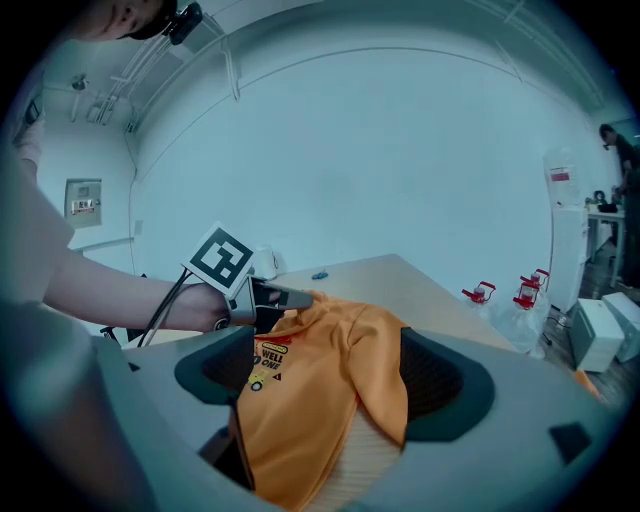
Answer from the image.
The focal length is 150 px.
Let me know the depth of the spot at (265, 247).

The spot at (265, 247) sits about 0.749 meters away.

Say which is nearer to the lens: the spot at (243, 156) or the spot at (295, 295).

The spot at (295, 295) is closest.

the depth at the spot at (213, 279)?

Looks like 0.140 meters.

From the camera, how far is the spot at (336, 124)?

Approximately 0.654 meters.

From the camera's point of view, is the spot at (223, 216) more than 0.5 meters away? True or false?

True

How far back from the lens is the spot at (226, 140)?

Its depth is about 0.767 meters.

